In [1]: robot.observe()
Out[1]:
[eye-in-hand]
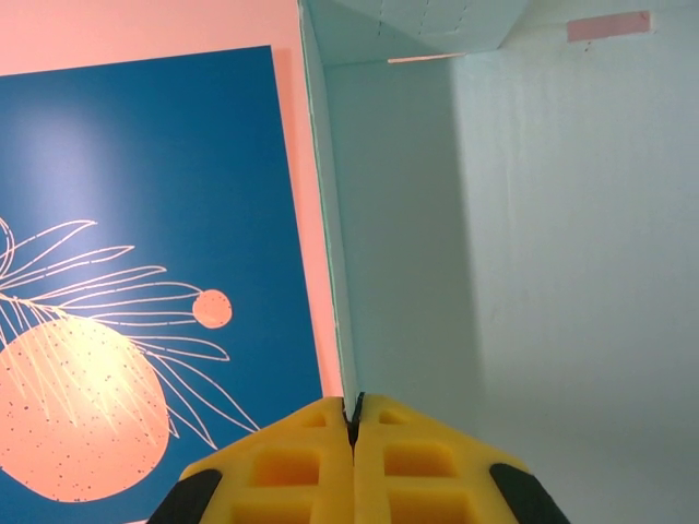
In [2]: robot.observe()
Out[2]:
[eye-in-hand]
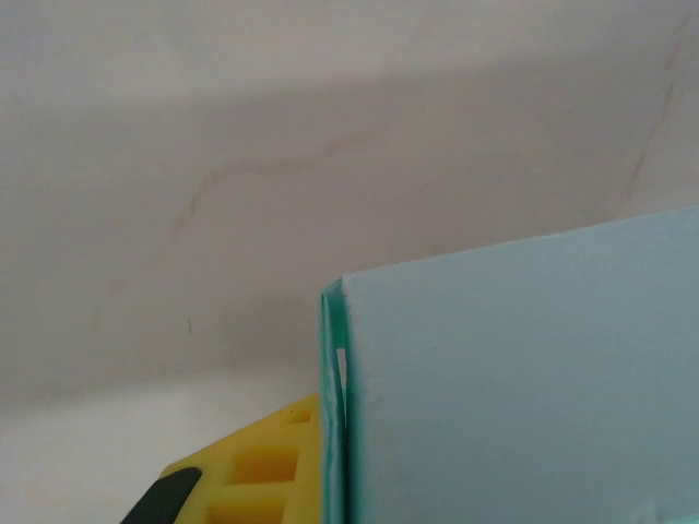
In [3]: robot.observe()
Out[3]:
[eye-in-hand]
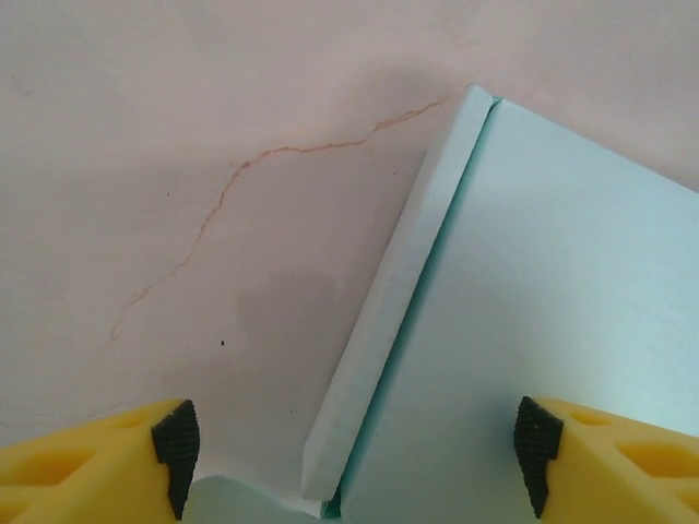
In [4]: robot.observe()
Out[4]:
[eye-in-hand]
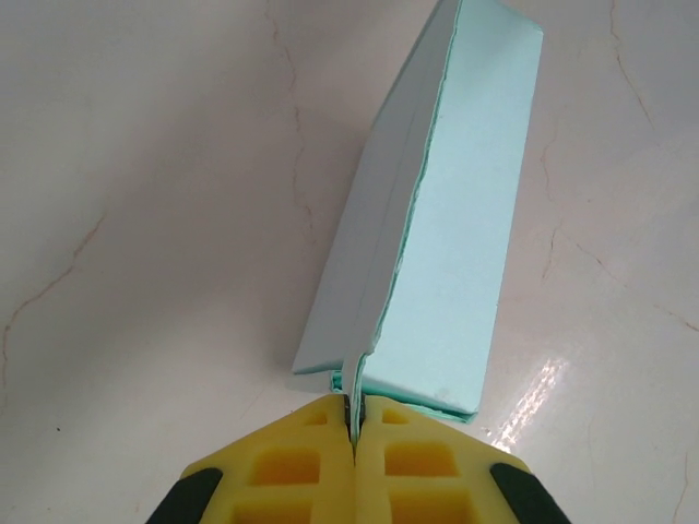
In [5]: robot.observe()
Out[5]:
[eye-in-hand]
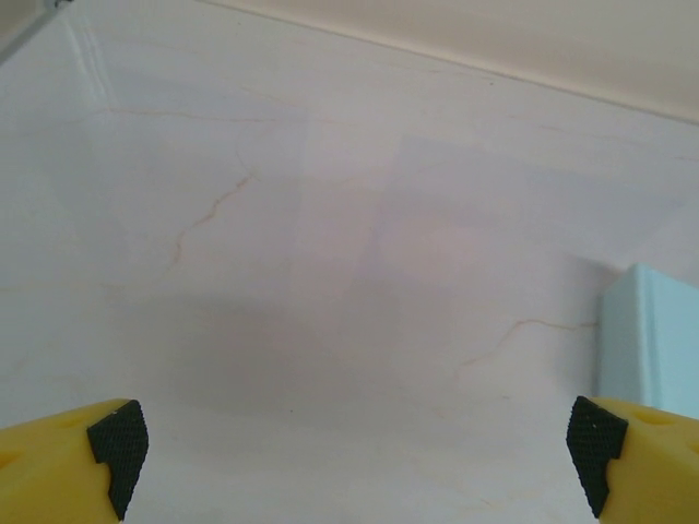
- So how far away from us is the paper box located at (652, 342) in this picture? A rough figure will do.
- The paper box located at (652, 342) sits about 24 cm away.
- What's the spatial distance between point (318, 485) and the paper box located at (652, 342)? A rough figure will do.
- Somewhere around 20 cm.
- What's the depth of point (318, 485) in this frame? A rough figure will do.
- Looks like 20 cm.
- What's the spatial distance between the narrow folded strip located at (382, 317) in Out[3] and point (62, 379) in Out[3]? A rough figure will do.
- approx 9 cm
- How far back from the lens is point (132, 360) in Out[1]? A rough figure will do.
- About 40 cm.
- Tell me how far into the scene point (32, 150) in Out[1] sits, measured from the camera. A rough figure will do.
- 37 cm from the camera.
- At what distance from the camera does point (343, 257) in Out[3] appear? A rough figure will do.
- The camera is 13 cm from point (343, 257) in Out[3].
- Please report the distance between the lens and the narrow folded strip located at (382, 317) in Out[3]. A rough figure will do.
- 10 cm.
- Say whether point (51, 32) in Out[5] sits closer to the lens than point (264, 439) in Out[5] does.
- No
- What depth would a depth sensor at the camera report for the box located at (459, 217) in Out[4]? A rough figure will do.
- 13 cm, roughly.
